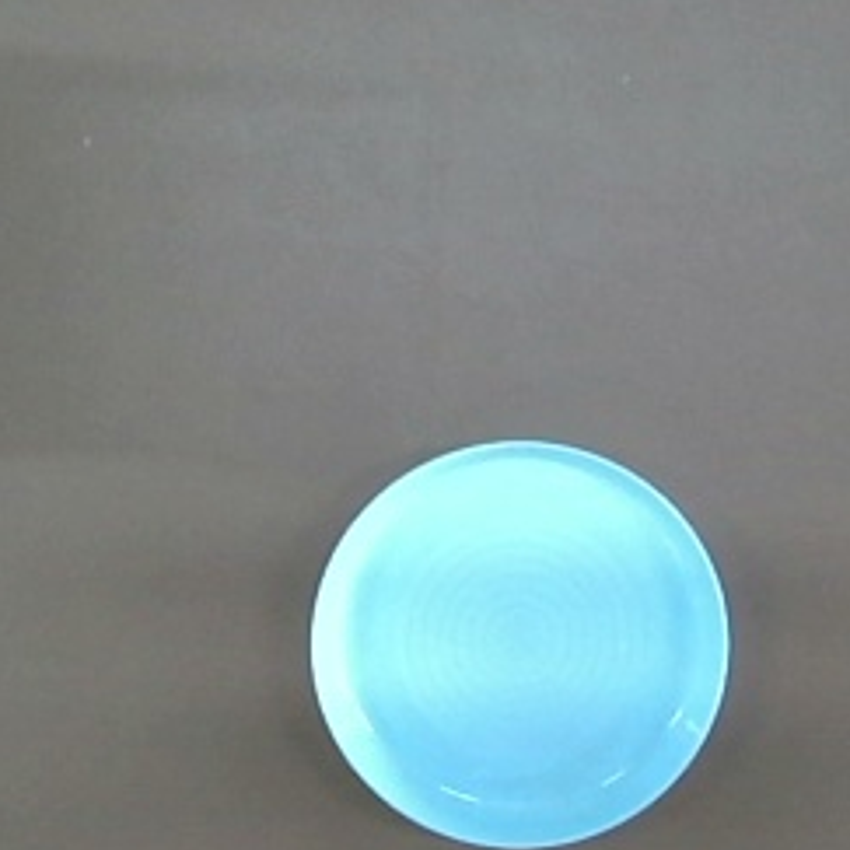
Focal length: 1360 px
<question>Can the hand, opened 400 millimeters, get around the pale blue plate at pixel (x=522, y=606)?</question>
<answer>Yes.</answer>
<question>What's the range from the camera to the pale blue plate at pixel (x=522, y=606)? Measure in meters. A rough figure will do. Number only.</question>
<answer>0.61</answer>
